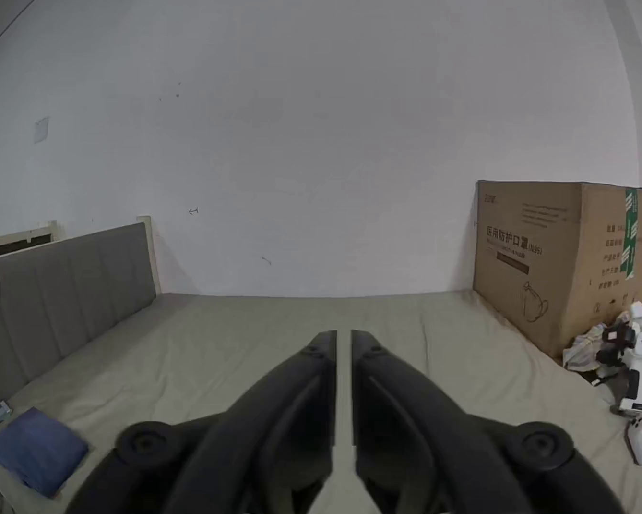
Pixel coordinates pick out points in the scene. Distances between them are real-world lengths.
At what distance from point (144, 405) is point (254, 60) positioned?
1.25 m

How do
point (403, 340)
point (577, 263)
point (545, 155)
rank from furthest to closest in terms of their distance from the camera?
point (545, 155) > point (403, 340) > point (577, 263)

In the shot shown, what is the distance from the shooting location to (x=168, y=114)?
1.01m

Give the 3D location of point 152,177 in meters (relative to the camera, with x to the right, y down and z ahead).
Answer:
(-0.803, -0.343, 1.095)

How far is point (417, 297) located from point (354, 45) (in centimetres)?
109.8

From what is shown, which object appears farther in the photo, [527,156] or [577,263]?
[527,156]

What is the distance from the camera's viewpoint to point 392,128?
972 mm

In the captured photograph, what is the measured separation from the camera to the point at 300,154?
1.03 meters

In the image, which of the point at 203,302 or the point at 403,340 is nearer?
the point at 403,340

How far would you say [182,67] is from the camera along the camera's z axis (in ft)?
3.13

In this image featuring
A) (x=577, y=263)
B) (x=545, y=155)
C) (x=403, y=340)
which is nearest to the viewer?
(x=577, y=263)

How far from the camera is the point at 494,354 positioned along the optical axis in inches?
25.06

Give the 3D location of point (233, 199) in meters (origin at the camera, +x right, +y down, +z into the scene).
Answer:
(-0.372, -0.233, 1.094)

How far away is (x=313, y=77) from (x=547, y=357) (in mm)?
1281

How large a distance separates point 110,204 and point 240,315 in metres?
0.93

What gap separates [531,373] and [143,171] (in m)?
1.65

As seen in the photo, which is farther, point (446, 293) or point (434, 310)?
point (446, 293)

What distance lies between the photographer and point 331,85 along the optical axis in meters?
0.94

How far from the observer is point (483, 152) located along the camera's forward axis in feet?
3.15

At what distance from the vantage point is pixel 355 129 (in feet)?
3.23

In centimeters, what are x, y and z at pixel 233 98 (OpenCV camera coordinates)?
(-38.3, -65.3, 98.2)

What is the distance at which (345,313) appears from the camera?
1.00 meters

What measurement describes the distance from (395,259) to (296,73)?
2.897ft
